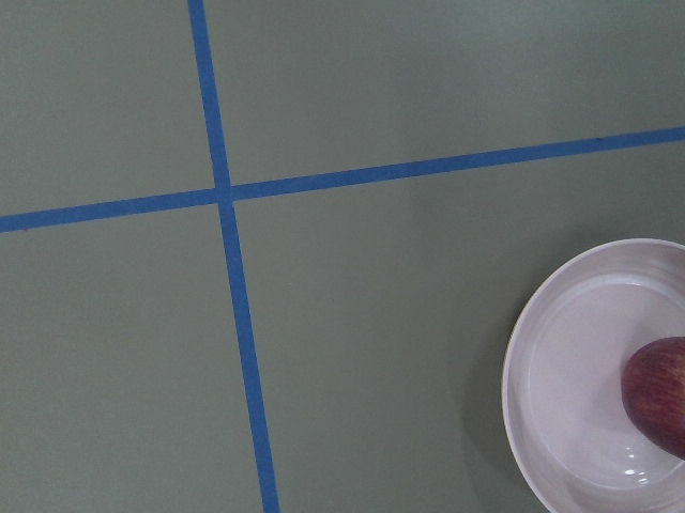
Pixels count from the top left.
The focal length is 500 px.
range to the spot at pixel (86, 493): 12.0 inches
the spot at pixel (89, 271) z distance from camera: 12.4 inches
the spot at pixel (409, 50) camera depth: 13.7 inches
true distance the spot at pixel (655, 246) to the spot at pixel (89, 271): 14.5 inches
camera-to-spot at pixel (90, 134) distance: 12.6 inches
